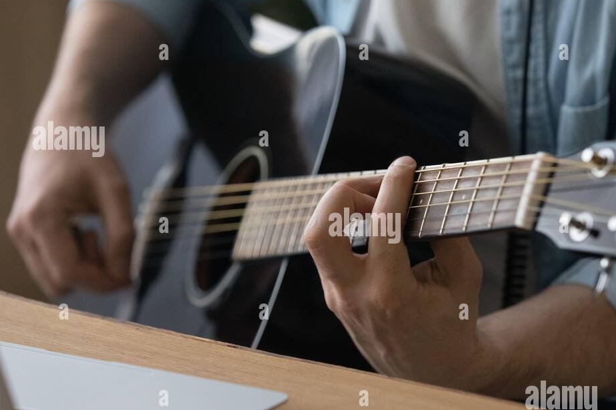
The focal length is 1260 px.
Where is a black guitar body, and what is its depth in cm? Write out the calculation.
Pixel: (283, 142)
Edge pixels: (177, 329), (374, 48)
Apparent size = sqrt((374 - 177)^2 + (329 - 48)^2) = 343 px
Real size: about 37.9 cm
Distance = focal length * real size / apparent size = 1260 * 37.9 / 343 = 139.2 cm
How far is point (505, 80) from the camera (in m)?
1.36
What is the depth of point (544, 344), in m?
1.23
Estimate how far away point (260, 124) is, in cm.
148.1
